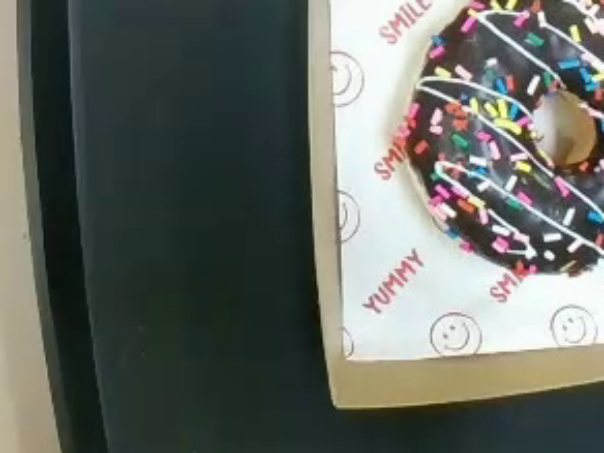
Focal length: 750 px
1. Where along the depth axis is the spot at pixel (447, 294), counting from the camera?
0.249 meters
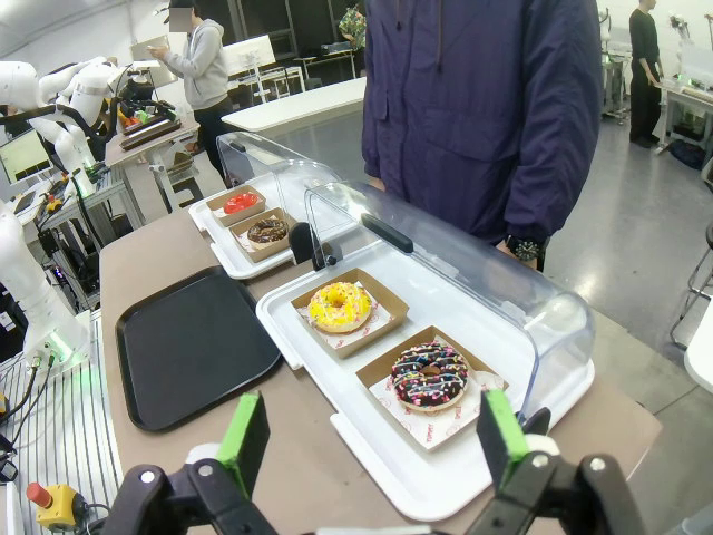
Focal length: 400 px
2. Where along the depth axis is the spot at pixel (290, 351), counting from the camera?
0.547 meters
